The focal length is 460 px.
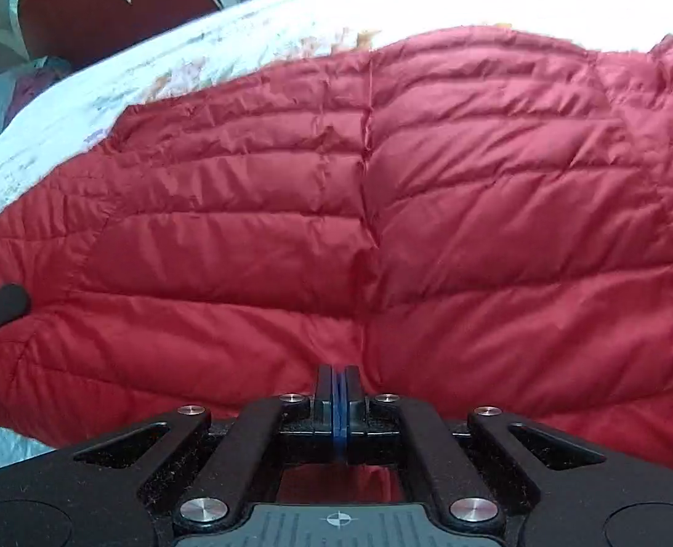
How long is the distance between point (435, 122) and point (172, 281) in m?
0.141

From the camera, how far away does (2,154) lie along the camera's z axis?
57.7 centimetres

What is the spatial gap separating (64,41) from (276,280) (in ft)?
5.955

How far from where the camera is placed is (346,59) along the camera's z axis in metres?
0.288

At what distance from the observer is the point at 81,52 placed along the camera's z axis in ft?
4.644

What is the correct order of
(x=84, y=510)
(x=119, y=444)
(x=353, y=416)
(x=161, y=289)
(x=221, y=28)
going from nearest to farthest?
(x=84, y=510) → (x=119, y=444) → (x=353, y=416) → (x=161, y=289) → (x=221, y=28)

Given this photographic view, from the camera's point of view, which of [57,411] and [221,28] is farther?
[221,28]

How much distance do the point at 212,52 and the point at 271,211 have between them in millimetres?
406

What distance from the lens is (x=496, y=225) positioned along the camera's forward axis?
0.513ft

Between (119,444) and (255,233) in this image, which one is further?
(255,233)

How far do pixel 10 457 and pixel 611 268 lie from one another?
335mm

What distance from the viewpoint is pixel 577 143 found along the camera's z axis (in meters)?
0.172

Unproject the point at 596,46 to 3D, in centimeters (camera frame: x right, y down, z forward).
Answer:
(20.3, -17.6, 28.3)

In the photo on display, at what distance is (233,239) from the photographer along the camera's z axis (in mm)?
194

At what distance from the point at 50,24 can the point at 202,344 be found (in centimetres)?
184.0

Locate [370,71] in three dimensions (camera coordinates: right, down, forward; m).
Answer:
(0.021, -0.126, 0.265)

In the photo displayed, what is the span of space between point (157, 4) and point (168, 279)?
60.33 inches

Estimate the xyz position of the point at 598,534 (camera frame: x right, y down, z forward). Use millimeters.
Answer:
(35, 35, 46)

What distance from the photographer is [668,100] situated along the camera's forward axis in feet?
0.579

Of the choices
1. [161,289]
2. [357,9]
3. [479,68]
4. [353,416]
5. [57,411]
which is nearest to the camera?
[353,416]

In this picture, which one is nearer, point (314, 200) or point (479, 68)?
point (314, 200)

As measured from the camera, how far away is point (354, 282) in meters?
0.173

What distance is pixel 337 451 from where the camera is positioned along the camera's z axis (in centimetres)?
9.2
